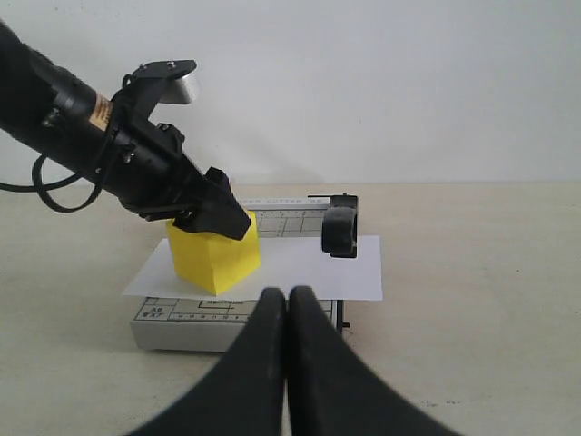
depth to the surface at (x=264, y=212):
0.554 meters
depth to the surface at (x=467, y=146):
0.652 meters
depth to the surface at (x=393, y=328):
0.411 meters
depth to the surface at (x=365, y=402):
0.067 meters
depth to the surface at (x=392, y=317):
0.425 meters
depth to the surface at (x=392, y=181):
0.695 meters
